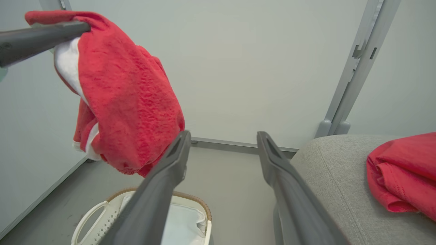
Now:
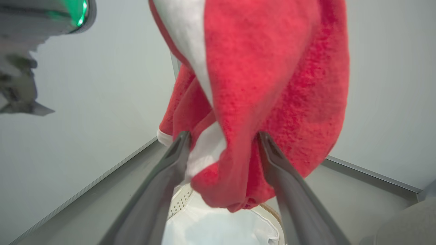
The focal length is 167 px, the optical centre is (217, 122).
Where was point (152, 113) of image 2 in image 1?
[64, 142]
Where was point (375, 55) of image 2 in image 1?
[247, 59]
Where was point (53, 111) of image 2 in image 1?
out of view
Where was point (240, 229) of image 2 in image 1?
[174, 227]
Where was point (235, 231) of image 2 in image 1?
[170, 230]
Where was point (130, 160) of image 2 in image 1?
[46, 201]
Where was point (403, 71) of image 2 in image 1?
[267, 68]
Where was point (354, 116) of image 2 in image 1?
[248, 107]
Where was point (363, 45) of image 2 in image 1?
[237, 53]
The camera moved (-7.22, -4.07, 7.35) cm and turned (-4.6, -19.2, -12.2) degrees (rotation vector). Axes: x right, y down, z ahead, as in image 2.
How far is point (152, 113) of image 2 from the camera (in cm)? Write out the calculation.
Same point in image 1: (64, 142)
Lens distortion: too large to triangulate
Depth by eye ≈ 64.2 cm
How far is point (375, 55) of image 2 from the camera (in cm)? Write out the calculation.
Same point in image 1: (247, 59)
Lens distortion: too large to triangulate
Depth by eye ≈ 39.7 cm
